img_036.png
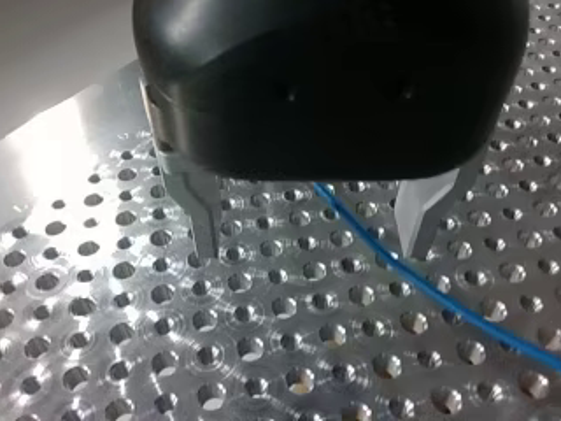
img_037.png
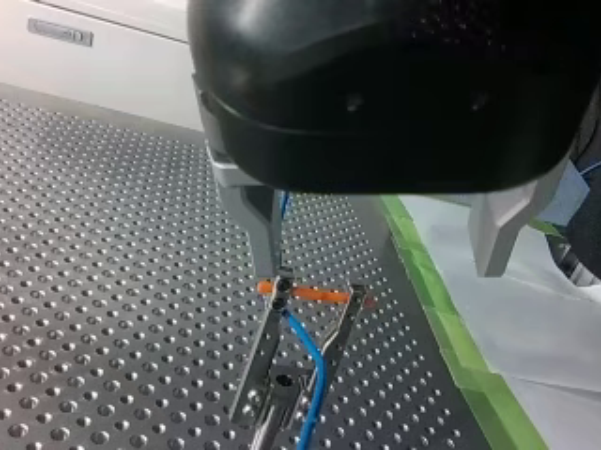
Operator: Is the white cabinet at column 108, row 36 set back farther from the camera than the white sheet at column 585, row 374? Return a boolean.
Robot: true
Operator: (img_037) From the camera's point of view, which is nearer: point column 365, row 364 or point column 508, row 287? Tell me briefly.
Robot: Point column 365, row 364, it seems.
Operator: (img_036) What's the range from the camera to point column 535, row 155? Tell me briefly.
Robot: About 24.5 cm from the camera.
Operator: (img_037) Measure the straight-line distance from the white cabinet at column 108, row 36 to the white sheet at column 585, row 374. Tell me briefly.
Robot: It comes to 104.4 cm.
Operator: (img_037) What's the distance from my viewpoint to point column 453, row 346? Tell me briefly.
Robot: About 49.2 cm.
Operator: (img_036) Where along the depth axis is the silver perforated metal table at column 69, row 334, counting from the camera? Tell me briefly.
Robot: Somewhere near 18.3 cm.
